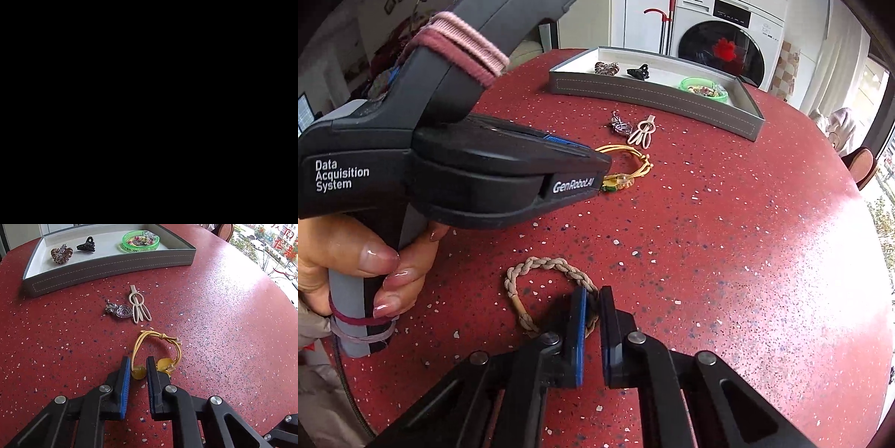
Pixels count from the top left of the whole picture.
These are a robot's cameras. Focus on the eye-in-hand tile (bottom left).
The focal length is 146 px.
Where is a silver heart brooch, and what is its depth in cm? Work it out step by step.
Location: (119, 310)
Endpoints: (106, 307), (132, 314)
Size in pixels = √((132 - 106)² + (314 - 307)²) = 27 px
Physical size ≈ 3.2 cm
Depth = focal length · physical size / size in pixels = 146 · 3.2 / 27 = 17.3 cm
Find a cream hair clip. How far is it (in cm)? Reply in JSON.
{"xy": [138, 305], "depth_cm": 17.3}
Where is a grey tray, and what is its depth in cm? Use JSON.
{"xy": [110, 272], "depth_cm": 20.4}
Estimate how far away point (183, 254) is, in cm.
22.5
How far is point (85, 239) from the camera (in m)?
0.295
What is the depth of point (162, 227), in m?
0.297
